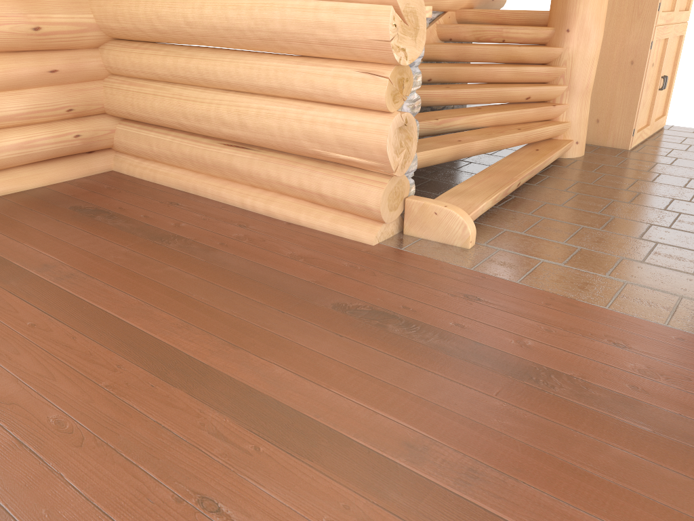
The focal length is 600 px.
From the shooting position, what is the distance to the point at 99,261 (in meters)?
3.81

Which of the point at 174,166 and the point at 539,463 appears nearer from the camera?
the point at 539,463

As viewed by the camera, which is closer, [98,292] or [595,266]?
[98,292]

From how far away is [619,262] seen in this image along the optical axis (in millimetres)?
3896

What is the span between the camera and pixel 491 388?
103 inches

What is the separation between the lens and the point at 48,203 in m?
4.83

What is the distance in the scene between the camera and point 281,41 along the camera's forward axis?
4.07 m

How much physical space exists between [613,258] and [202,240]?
277cm

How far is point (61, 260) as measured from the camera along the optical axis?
3810 millimetres

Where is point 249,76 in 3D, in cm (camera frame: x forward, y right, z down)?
(437, -71, -133)

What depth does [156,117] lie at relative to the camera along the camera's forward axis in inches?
204

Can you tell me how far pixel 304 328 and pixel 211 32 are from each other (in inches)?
99.3

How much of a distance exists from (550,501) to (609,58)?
5.99 m

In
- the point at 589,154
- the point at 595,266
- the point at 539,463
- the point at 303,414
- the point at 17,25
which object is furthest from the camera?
the point at 589,154

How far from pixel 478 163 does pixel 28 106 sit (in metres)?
4.18

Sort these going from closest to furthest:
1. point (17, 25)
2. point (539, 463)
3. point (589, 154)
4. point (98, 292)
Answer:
point (539, 463)
point (98, 292)
point (17, 25)
point (589, 154)

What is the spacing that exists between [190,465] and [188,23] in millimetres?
3433

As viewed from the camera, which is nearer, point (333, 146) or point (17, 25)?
point (333, 146)

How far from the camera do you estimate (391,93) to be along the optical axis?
376 cm

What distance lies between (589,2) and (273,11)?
3.58 metres

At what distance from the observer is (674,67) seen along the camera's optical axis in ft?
25.5

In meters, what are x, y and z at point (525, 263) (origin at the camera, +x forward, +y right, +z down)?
(3.87, 1.15, 0.02)

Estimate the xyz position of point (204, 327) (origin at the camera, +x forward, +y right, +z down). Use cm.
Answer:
(307, -73, 34)
